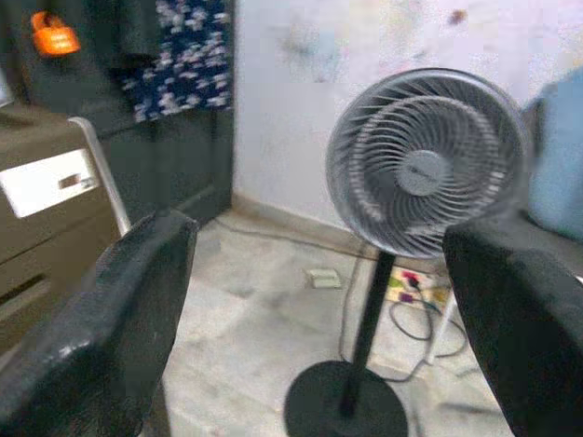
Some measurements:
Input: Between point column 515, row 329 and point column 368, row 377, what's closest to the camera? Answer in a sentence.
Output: Comparing point column 515, row 329 with point column 368, row 377, the nearer to the camera is point column 515, row 329.
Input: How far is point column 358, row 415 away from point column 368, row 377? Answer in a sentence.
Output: As the crow flies, point column 358, row 415 to point column 368, row 377 is 103 millimeters.
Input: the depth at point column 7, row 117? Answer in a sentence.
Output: The range from the camera to point column 7, row 117 is 465 millimeters.
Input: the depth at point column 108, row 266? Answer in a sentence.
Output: Relative to the camera, point column 108, row 266 sits at a depth of 65 millimeters.
